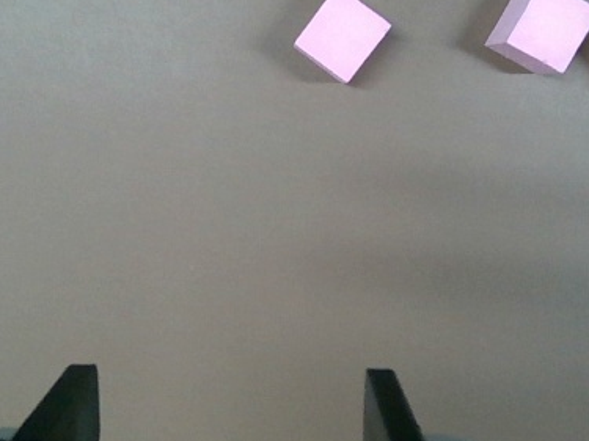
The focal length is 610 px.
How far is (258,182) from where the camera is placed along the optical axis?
2.024 feet

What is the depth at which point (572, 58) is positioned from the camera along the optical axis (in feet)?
1.97

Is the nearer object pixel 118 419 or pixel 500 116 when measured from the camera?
pixel 500 116

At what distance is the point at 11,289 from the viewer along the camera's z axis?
24.96 inches

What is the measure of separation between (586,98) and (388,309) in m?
0.29

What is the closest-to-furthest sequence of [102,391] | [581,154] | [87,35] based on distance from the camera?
[87,35] < [581,154] < [102,391]

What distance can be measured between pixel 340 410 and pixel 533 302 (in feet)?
0.77

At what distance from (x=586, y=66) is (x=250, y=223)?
0.37 meters

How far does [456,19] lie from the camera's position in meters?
0.59

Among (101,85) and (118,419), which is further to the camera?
(118,419)

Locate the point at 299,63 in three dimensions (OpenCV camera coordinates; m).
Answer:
(0.004, -0.155, 0.592)

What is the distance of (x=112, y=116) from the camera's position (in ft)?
1.96

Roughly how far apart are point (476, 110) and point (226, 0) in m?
0.27

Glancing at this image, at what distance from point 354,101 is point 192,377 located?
33.8 cm

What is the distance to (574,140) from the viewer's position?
0.62m

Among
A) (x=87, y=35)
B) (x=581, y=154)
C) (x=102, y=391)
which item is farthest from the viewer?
(x=102, y=391)

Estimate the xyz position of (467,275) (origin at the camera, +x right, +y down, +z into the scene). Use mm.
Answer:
(179, 57, 646)

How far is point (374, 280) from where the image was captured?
644mm

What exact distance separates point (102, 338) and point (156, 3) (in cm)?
35.1

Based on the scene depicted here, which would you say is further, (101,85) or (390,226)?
(390,226)

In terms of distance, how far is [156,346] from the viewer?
652 millimetres

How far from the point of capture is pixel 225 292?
2.105 ft

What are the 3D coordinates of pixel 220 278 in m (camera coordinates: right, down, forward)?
(-0.077, 0.060, 0.638)
